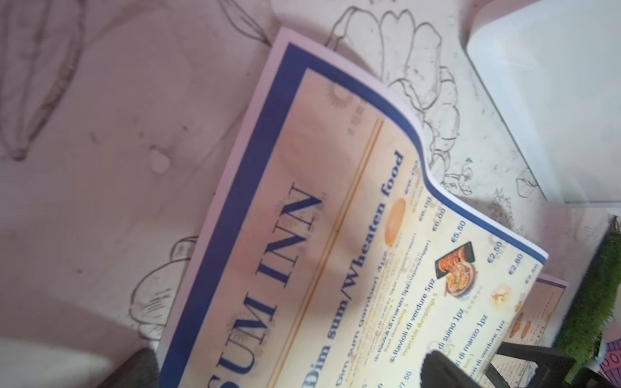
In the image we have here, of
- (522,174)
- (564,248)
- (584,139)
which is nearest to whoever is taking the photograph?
(584,139)

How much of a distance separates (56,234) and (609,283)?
0.649 m

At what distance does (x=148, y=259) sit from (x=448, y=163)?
154 millimetres

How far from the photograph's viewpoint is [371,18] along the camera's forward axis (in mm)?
111

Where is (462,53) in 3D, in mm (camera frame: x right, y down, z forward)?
(74, -64, 148)

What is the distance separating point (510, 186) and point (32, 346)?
270mm

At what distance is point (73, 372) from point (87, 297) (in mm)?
24

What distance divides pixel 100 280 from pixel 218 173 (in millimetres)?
46

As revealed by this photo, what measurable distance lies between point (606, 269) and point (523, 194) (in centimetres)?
37.0

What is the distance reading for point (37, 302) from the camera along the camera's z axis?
0.071 metres

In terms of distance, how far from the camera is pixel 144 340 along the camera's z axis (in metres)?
0.090

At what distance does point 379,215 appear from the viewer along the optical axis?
0.115 meters

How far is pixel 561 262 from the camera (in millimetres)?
360

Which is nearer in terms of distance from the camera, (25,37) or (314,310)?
(25,37)

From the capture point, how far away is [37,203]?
0.219 feet

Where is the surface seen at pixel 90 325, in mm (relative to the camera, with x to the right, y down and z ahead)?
(-67, 37, 80)

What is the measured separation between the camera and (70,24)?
6.3cm

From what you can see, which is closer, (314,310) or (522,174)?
(314,310)

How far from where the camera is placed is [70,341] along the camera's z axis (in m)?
0.078

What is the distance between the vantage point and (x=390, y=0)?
114mm

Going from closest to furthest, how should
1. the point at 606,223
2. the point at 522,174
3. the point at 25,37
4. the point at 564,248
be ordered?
the point at 25,37, the point at 522,174, the point at 564,248, the point at 606,223

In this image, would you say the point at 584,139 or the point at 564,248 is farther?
the point at 564,248

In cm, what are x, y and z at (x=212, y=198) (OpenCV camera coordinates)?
(-3.3, 0.2, 9.3)
